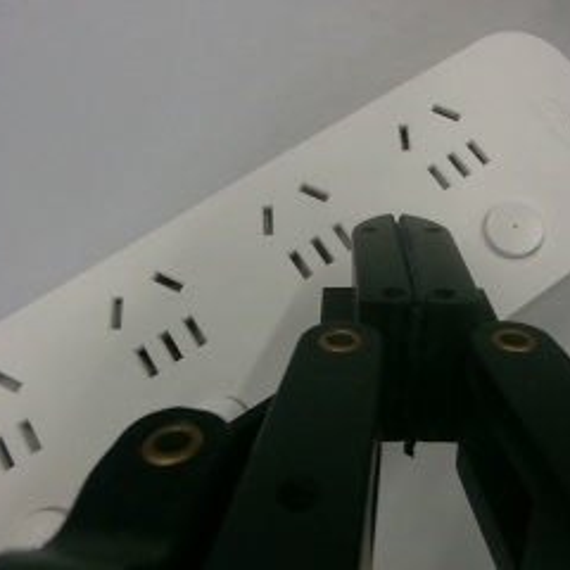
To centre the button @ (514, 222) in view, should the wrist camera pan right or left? Right.
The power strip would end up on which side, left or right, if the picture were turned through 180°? Left.
